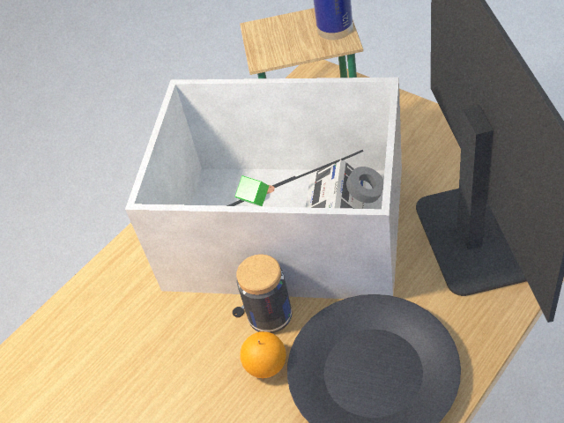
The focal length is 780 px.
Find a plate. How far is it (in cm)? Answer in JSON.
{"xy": [374, 363], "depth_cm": 120.5}
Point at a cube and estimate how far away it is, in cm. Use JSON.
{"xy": [252, 190], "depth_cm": 126.7}
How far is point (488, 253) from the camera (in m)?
1.302
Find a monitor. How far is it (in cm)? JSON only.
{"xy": [495, 161], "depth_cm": 113.7}
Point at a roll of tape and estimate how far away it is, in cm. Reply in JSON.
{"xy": [360, 189], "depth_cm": 132.0}
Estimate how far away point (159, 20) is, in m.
3.199
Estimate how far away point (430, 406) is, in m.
1.137
